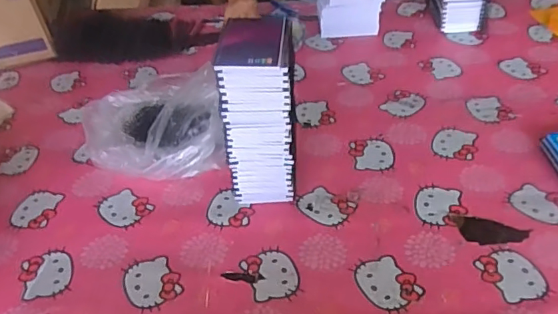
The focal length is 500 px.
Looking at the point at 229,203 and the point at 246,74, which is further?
the point at 229,203

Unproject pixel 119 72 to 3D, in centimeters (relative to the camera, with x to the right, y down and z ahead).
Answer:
(-37.3, -19.7, 118.0)

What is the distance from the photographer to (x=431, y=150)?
2.837ft

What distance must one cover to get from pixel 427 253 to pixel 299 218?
0.628ft

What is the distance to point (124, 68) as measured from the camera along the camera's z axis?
119.5 cm

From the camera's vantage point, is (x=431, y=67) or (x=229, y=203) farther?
(x=431, y=67)

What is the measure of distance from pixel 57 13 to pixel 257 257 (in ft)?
3.022

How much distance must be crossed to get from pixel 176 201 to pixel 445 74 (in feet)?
2.014

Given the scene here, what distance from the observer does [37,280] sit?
717 millimetres

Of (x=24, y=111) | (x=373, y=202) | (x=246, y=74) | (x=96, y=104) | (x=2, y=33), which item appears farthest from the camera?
(x=2, y=33)

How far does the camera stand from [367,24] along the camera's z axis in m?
1.171

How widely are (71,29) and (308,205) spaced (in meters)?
0.795

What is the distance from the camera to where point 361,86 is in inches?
40.80

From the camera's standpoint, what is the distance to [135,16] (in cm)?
132.7

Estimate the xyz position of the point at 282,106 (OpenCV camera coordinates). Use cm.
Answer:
(0.5, -6.6, 66.7)

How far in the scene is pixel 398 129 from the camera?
92.1cm

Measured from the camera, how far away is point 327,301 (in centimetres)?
65.6

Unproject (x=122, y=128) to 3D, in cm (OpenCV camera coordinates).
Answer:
(-28.8, -5.2, 93.1)

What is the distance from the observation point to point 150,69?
114.9 cm

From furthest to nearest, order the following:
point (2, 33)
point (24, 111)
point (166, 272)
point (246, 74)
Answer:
point (2, 33), point (24, 111), point (166, 272), point (246, 74)

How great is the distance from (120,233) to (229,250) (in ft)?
0.579

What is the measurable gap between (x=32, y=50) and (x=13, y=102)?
17.7cm

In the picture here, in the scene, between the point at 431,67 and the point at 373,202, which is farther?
the point at 431,67
